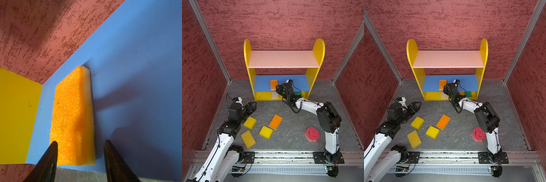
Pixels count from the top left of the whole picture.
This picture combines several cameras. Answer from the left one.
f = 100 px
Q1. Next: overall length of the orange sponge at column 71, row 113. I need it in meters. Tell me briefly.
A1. Along its longest axis, the orange sponge at column 71, row 113 measures 0.111 m.

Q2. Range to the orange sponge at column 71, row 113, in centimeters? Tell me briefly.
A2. The distance from the camera to the orange sponge at column 71, row 113 is 12.5 cm.

